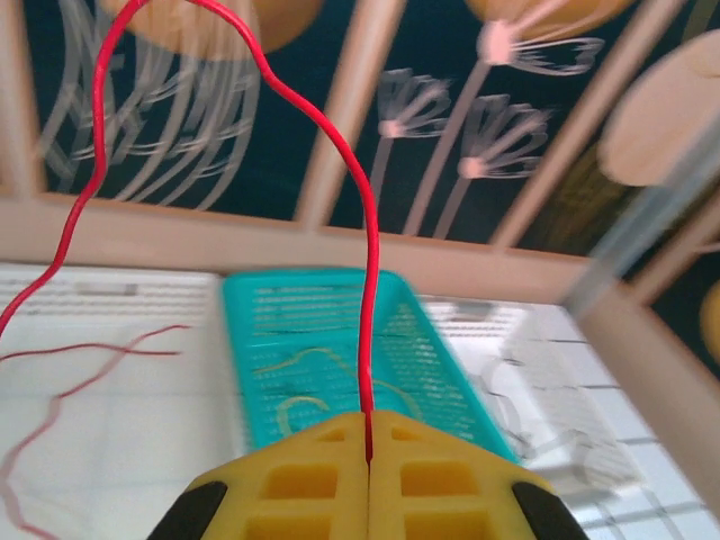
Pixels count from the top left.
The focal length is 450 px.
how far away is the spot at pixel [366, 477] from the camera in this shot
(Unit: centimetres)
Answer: ~6.6 cm
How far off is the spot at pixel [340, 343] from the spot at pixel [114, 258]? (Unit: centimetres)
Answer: ~33.3 cm
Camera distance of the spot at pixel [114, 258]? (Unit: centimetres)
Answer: ~60.3 cm
